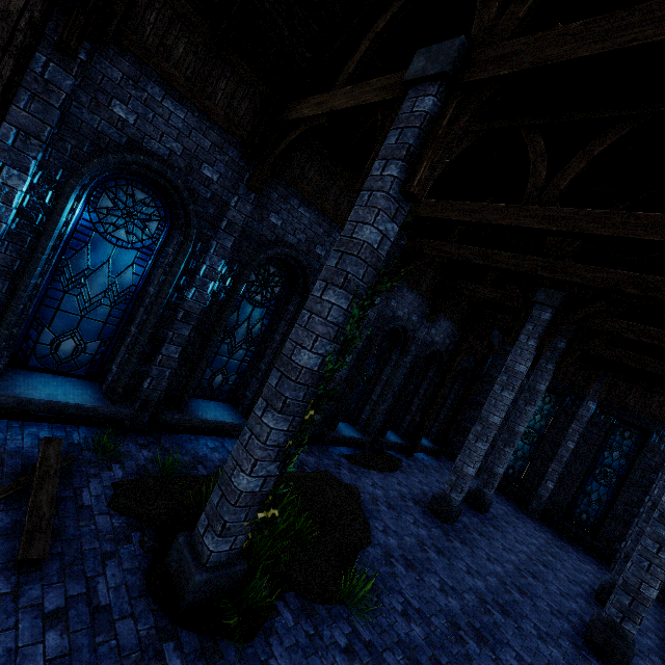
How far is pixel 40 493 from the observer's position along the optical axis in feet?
13.7

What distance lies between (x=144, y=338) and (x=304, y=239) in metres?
3.97

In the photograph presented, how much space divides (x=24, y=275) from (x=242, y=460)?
4.14 m

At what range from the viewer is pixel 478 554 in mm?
8570

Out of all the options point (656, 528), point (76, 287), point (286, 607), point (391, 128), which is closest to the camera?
point (391, 128)

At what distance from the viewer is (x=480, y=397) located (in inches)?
683

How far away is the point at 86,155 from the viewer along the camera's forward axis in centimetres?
487

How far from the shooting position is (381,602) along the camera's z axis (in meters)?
5.35

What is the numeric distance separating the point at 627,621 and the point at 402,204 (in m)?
9.53

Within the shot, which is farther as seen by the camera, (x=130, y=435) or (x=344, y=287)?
(x=130, y=435)

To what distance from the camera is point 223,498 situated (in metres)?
3.90

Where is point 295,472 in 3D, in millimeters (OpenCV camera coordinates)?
(-898, 3402, 8094)

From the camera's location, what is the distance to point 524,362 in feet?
30.9

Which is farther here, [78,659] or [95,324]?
[95,324]

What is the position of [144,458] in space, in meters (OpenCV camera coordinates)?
(-3.38, 2.27, 5.99)

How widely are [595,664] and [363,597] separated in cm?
544

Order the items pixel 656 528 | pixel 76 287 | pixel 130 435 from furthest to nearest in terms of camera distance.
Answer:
pixel 656 528
pixel 130 435
pixel 76 287

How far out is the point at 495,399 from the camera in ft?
31.5

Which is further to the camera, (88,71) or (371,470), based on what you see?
(371,470)

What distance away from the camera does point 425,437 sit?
16188 mm

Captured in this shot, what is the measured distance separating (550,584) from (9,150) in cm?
1425

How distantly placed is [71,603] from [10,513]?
55.8 inches

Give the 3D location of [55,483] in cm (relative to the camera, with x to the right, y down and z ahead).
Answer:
(-366, 200, 439)
